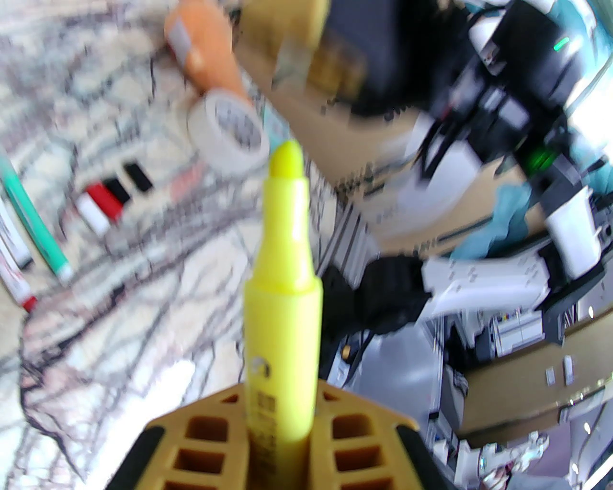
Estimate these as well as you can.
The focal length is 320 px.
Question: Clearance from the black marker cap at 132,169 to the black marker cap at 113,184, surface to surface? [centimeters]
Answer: 1.8

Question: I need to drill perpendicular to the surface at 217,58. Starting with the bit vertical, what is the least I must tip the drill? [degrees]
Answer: 32

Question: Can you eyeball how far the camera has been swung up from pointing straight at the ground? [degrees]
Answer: 58

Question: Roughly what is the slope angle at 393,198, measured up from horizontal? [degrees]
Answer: 87

